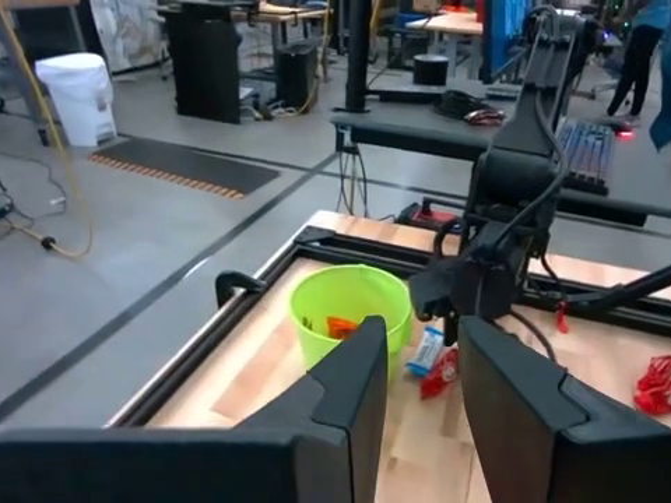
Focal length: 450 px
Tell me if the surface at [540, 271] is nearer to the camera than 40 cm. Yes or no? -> No.
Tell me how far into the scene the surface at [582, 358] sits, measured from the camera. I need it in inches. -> Around 23.5 in.
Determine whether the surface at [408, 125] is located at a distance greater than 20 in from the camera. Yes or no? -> Yes.
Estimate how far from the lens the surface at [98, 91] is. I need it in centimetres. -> Around 366.4 cm.
